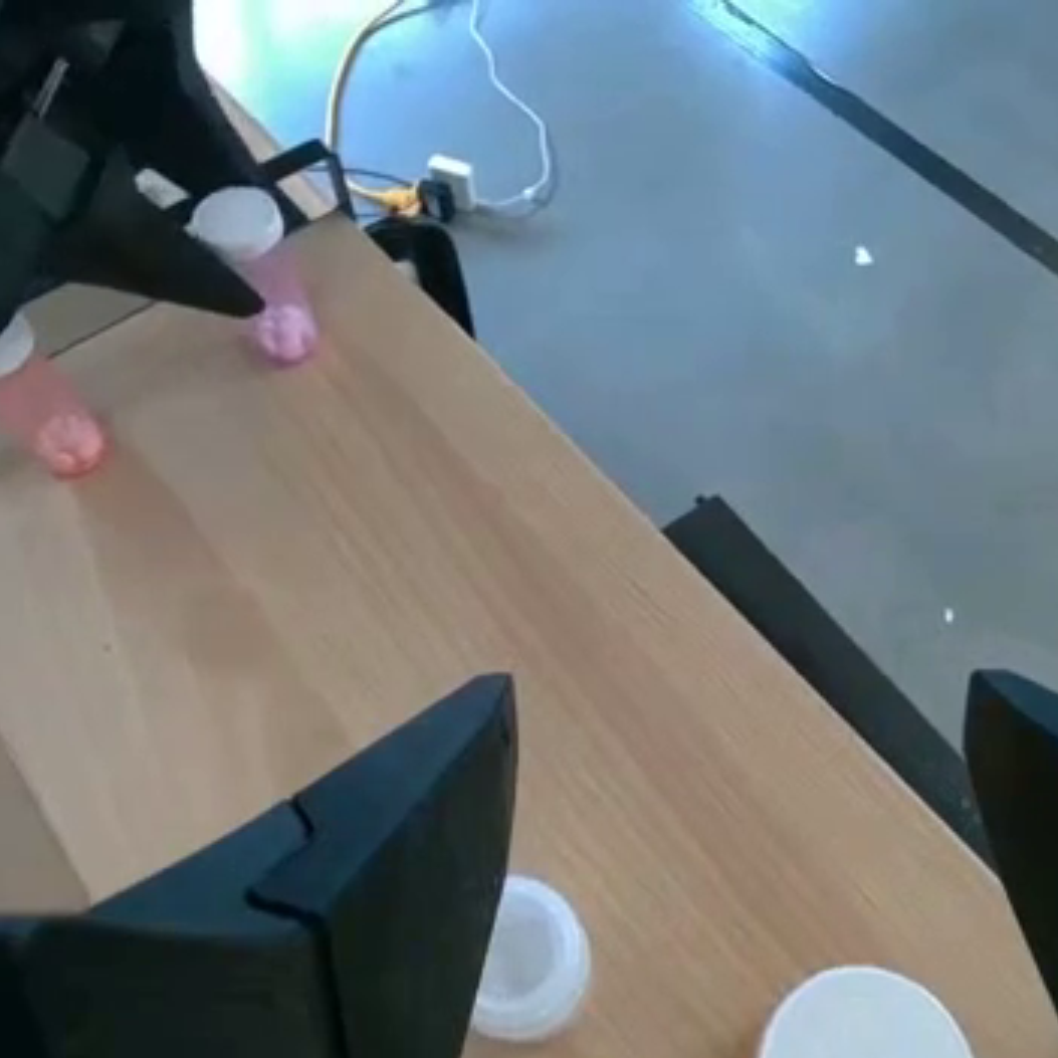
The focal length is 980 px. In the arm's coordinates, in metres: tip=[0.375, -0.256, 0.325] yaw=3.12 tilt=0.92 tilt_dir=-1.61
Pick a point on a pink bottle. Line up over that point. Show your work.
Pink bottle: at (239, 221)
Where the gripper would land: (687, 967)
Offset right in the image ≈ -0.144 m
Offset up in the image ≈ 0.210 m
Image right, in the arm's axes = (cos(yaw), sin(yaw)) = (cos(3.12), sin(3.12)) = (-1.000, 0.022)
Image up, in the arm's axes = (-sin(yaw), cos(yaw)) = (-0.022, -1.000)
Move = offset right × image right + offset up × image up = -0.144 × (-1.000, 0.022) + 0.210 × (-0.022, -1.000) = (0.139, -0.213) m
Target = tip + move = (0.375, -0.256) + (0.139, -0.213) = (0.514, -0.469) m
Distance to move = √(0.139² + (-0.213)²) = 0.254 m
Lined up already (within 0.02 m)? 0.254 ≥ 0.02, so no
